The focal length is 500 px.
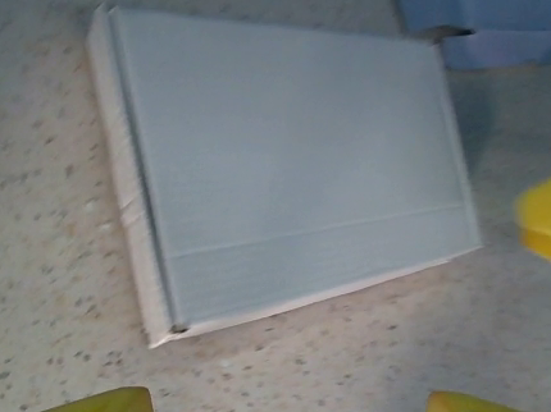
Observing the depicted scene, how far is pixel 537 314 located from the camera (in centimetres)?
36.1

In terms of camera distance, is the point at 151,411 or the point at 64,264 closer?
the point at 151,411

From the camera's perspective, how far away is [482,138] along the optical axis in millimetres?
371

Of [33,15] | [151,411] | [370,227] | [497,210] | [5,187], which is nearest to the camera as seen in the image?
[151,411]

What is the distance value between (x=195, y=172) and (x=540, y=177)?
0.319m

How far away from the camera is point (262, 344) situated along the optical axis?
0.773 ft

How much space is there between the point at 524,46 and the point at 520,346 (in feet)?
0.804

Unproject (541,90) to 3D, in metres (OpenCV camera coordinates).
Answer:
(0.231, -0.100, 0.434)

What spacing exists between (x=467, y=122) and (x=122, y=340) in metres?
0.284

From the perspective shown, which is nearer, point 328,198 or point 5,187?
point 5,187

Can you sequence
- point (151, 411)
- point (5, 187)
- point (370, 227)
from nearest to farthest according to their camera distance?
point (151, 411) → point (5, 187) → point (370, 227)

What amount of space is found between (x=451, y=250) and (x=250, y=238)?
131mm

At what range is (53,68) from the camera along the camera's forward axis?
8.39 inches

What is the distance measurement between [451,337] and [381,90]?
0.519ft

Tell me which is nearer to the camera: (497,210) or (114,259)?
(114,259)

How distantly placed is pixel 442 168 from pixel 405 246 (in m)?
0.060

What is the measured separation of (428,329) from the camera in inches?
11.72

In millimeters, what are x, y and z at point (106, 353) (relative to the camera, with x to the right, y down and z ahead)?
(-68, 60, 198)

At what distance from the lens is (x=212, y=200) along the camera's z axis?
205 mm

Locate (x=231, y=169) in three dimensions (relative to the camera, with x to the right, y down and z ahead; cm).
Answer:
(-1.9, -1.5, 21.2)

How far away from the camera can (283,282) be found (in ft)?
0.705

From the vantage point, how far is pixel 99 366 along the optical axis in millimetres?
195

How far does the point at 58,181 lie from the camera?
204mm
